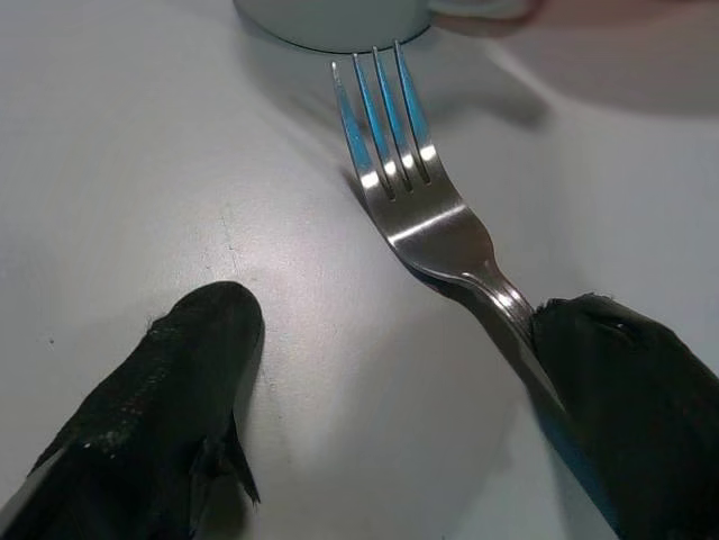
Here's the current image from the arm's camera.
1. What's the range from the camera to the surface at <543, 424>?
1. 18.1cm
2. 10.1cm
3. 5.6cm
2.
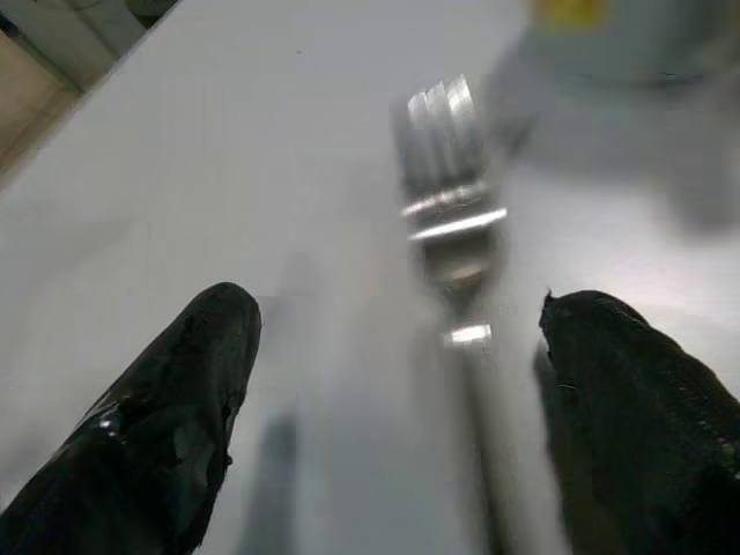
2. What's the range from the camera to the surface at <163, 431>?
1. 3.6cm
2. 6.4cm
2.
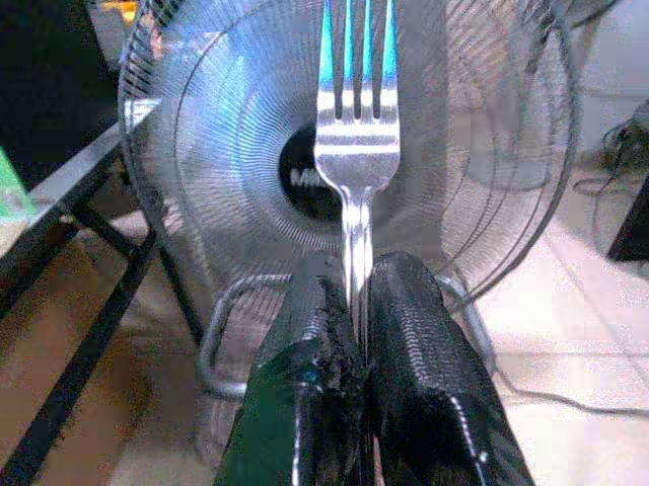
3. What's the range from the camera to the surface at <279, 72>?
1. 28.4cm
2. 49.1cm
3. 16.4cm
1.
